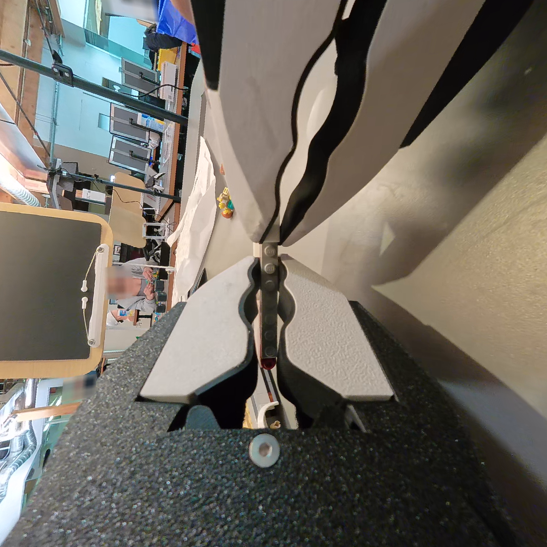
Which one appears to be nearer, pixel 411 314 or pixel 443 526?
pixel 443 526

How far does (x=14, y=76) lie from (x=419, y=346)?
7674 mm

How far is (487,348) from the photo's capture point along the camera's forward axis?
95 mm

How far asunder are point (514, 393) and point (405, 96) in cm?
10.3

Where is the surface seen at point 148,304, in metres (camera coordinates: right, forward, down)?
(-1.116, 2.191, 0.281)

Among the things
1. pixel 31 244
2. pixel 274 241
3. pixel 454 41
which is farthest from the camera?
pixel 31 244

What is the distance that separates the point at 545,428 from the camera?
0.080 metres

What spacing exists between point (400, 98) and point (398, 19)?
1.8 centimetres

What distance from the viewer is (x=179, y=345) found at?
0.076 meters

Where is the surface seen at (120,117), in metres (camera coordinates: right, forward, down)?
(-1.366, 2.231, -1.378)

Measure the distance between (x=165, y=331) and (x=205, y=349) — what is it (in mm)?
17

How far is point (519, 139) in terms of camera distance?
94 mm

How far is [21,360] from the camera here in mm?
477

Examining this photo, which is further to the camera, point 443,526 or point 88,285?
point 88,285

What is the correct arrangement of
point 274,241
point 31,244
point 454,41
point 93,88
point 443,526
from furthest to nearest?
point 93,88 > point 31,244 > point 274,241 > point 454,41 > point 443,526

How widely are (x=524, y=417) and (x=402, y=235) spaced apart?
8.1 cm

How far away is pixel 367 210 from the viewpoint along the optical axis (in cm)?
14.8

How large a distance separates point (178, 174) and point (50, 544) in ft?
6.455

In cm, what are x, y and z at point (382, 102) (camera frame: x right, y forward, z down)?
(3.2, 7.8, -5.1)

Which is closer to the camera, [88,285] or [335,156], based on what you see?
[335,156]

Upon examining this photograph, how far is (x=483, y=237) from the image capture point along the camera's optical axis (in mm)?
99

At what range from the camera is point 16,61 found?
1.751 ft

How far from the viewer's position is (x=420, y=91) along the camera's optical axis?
0.256 ft
